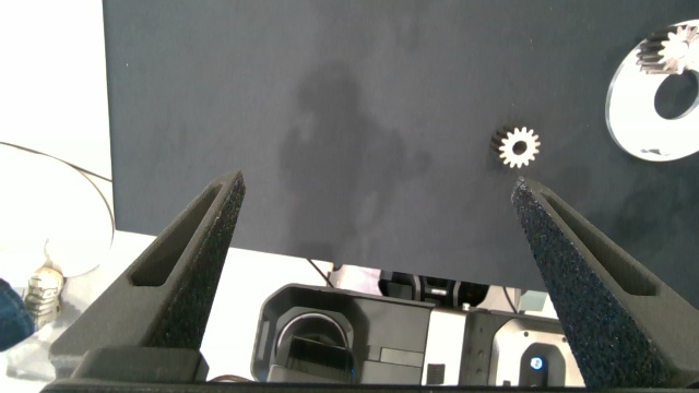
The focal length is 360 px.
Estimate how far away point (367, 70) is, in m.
0.35
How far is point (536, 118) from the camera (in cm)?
37.1
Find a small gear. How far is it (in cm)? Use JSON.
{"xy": [516, 143], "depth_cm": 36.4}
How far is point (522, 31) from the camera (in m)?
0.34
